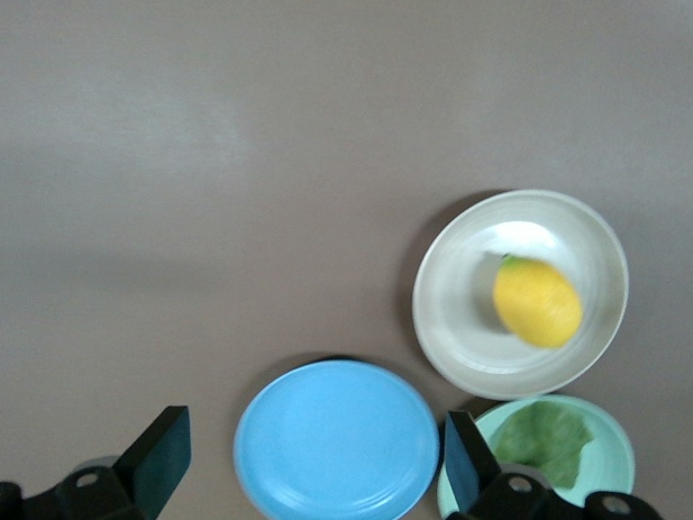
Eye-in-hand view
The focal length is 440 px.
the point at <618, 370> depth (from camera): 43.7 centimetres
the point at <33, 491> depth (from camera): 45.1 centimetres
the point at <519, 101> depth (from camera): 38.4 centimetres
